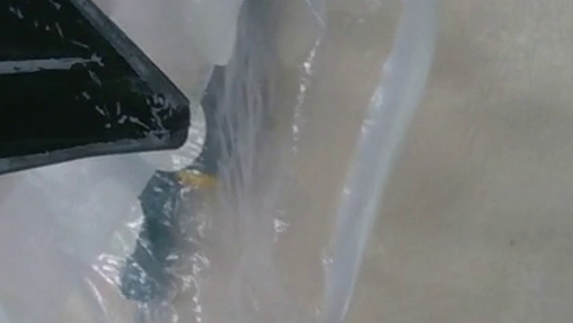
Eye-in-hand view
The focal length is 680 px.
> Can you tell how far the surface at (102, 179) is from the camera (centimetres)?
34.1 centimetres
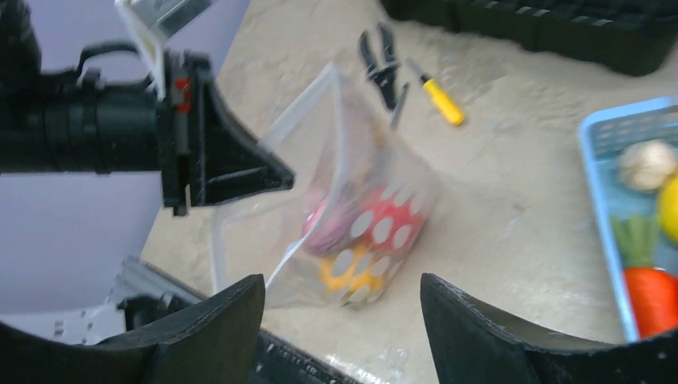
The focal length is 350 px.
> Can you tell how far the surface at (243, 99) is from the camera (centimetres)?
71.5 centimetres
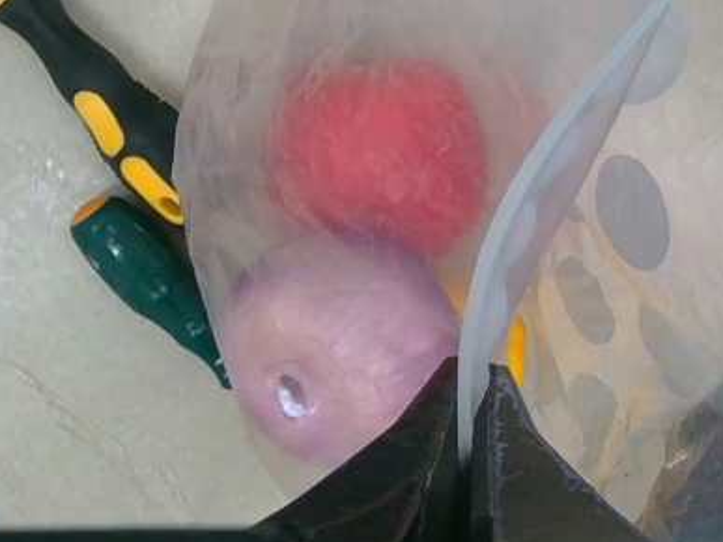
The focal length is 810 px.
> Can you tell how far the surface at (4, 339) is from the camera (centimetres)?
33.1 centimetres
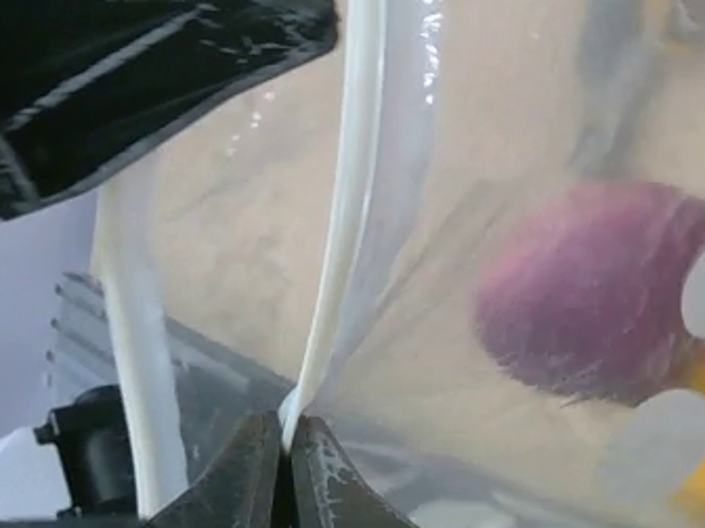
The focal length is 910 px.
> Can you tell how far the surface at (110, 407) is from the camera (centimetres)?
47.7 centimetres
